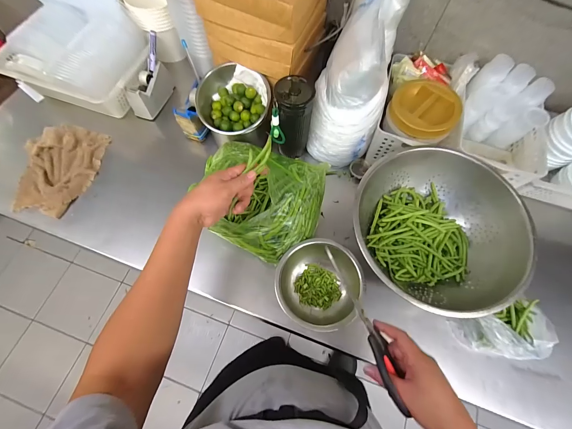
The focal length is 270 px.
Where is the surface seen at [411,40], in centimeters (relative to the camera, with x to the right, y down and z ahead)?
(30.8, -42.8, 66.5)

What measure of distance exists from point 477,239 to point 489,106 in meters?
0.315

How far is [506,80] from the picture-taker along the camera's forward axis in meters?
0.616

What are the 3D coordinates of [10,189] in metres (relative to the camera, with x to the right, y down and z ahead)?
(-0.733, -0.066, 0.731)

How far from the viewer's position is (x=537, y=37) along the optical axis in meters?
0.573

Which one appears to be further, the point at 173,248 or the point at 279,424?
the point at 173,248

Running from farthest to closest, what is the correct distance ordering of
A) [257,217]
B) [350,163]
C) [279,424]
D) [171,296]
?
1. [350,163]
2. [257,217]
3. [171,296]
4. [279,424]

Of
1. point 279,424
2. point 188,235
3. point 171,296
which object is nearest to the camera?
point 279,424

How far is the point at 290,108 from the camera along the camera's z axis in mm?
576

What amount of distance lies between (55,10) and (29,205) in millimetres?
516

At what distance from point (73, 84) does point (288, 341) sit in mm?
1274

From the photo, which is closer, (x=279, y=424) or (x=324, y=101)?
(x=279, y=424)

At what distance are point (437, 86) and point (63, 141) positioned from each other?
92.1 centimetres

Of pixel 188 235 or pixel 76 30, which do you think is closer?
pixel 188 235

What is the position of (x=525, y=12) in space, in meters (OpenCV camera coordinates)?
(0.490, -0.413, 0.551)

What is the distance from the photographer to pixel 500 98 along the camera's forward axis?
0.621 metres

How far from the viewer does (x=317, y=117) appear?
23.75 inches

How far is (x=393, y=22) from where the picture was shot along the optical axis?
560 millimetres

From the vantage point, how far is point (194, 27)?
71.4cm

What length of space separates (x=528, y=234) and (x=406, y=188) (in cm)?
23.7

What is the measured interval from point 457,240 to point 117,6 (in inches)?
40.53

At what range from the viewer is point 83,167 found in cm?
69.2

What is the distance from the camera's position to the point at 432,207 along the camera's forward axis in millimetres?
616
